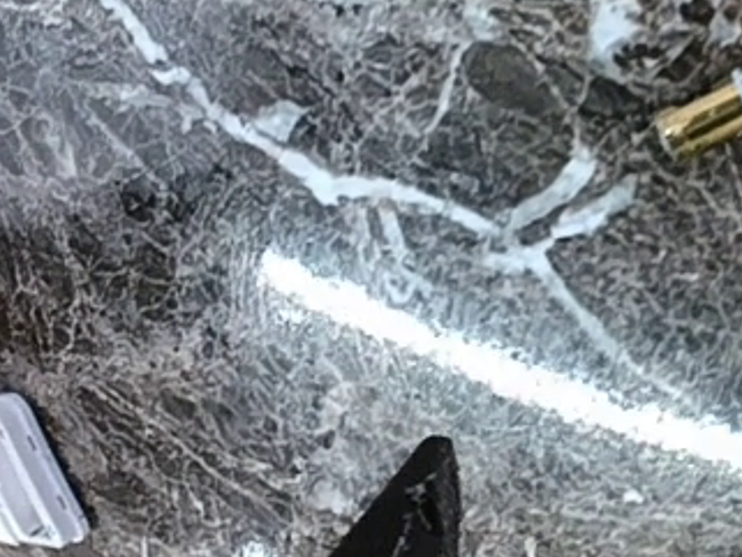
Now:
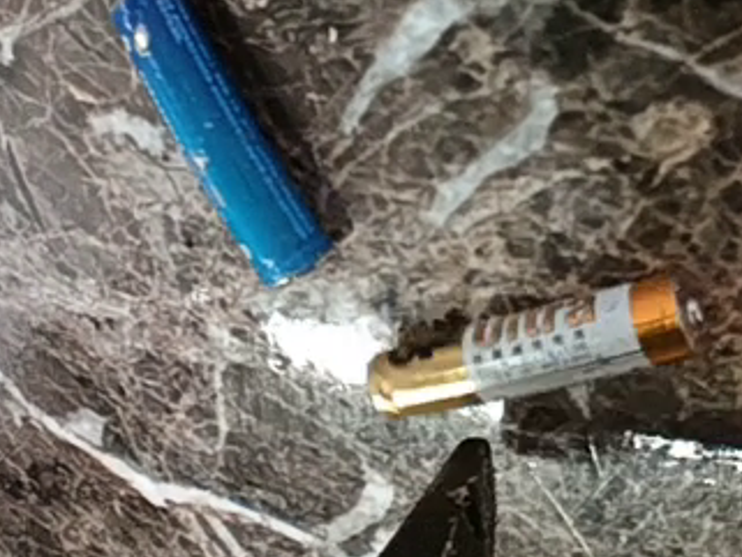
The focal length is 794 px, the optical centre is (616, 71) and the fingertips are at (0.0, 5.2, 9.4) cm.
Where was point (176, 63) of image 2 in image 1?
out of view
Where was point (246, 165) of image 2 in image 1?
out of view
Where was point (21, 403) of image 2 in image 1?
[201, 104]
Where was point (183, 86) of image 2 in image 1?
out of view
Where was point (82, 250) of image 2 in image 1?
out of view
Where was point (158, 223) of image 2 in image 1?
out of view
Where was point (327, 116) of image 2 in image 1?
out of view
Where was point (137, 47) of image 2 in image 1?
out of view
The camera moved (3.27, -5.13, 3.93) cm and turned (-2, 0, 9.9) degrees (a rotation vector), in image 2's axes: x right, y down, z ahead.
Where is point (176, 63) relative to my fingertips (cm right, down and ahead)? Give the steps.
Match in image 1: out of view, so can't triangulate
Depth ≈ 8.8 cm
Right of the camera ≈ -5.5 cm
Down from the camera ≈ -0.1 cm
From the fingertips = (right, down, depth) - fingertips = (-5.5, -0.1, 8.8) - (0.0, 5.2, 9.4) = (-5.5, -5.3, -0.6) cm
If I closed now, would that point be between the fingertips? no
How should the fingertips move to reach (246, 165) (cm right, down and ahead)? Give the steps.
Match in image 1: out of view, so can't triangulate
Depth ≈ 9.0 cm
Right of the camera ≈ -4.6 cm
Down from the camera ≈ 1.2 cm
From the fingertips = (right, down, depth) - fingertips = (-4.6, 1.2, 9.0) - (0.0, 5.2, 9.4) = (-4.6, -4.0, -0.4) cm
If I closed now, would that point be between the fingertips? no
